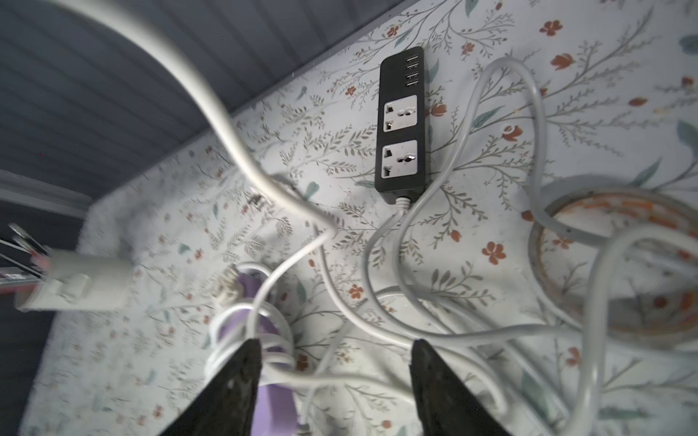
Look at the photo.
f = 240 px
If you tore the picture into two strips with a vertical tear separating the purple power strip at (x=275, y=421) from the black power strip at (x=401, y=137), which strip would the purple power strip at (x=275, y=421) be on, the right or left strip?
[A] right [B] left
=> B
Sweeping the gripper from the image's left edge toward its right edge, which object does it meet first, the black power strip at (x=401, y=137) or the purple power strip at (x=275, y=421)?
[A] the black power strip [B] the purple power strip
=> B
